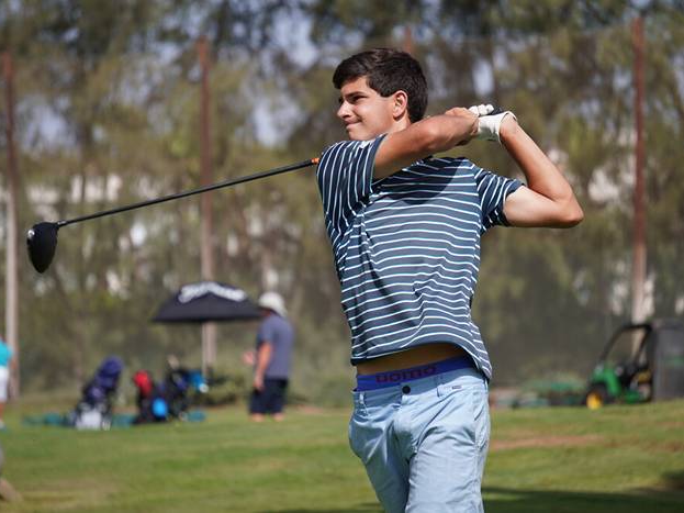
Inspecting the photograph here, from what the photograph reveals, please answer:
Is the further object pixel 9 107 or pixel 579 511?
pixel 9 107

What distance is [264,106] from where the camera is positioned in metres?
28.0

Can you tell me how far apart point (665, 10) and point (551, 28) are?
8.70 feet

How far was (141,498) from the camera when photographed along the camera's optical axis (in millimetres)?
10818

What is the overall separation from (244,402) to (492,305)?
4414 mm

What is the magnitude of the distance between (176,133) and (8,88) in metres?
3.74

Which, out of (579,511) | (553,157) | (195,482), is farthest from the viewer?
(553,157)

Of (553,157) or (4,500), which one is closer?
(4,500)

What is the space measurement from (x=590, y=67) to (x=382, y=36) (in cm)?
786

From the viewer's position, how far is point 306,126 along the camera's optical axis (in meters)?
27.4

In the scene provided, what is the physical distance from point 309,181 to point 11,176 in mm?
5936

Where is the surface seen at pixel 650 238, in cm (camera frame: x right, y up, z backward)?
(484, 28, -2399)

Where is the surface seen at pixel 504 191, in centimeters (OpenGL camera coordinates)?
(46, 18, -433)

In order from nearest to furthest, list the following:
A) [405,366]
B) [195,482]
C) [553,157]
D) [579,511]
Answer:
[405,366] → [579,511] → [195,482] → [553,157]

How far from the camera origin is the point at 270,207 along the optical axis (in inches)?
1072

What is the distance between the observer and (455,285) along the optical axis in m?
4.19

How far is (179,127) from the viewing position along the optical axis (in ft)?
90.8

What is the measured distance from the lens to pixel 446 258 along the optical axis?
4.19 meters

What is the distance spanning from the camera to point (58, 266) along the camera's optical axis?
93.1 ft

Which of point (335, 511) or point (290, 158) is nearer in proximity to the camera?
point (335, 511)

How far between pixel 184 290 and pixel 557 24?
11.8 meters

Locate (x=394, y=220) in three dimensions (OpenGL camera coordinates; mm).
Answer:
(146, 100, -4237)

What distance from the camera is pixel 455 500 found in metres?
4.08
